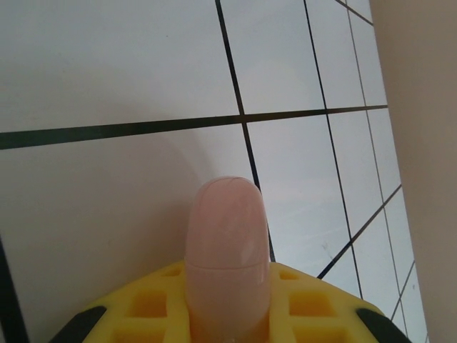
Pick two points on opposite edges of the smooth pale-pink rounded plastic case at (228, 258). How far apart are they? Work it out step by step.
Real size ≈ 2.1 cm
Edge pixels: (184, 262), (269, 255)
Size in pixels = √((269 − 184)² + (262 − 255)²) = 85 px
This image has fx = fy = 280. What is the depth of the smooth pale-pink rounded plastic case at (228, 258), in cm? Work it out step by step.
Distance from the camera = focal length × real size ÷ size in pixels = 280 × 2.1 ÷ 85 = 6.9 cm
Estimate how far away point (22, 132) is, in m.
0.069
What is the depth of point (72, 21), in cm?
8.1
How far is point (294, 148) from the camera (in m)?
0.166
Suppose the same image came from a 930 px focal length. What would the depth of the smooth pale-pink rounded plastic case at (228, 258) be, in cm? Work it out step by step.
Distance from the camera = focal length × real size ÷ size in pixels = 930 × 2.1 ÷ 85 = 23.0 cm
